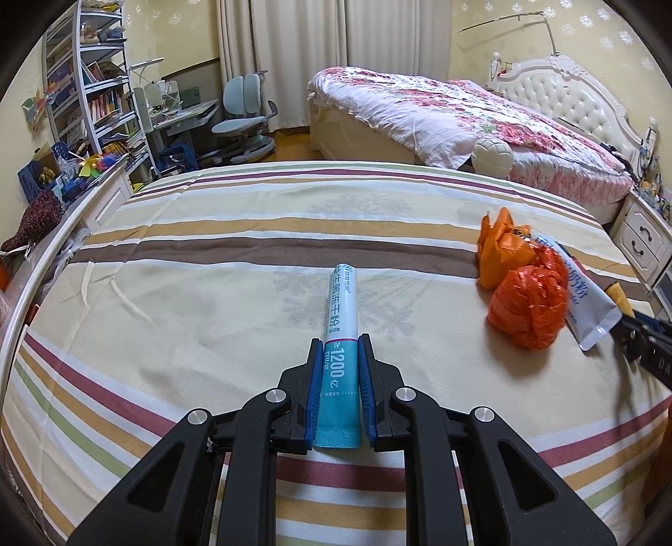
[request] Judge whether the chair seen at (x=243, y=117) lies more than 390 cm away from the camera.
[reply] no
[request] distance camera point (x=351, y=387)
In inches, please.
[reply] 4.0 in
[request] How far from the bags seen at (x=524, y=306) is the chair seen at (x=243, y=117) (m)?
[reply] 2.518 m
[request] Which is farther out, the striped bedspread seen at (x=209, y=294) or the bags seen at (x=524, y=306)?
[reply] the striped bedspread
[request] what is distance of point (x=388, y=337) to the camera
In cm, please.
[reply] 14.0 cm
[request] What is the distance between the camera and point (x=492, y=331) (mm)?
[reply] 138 mm
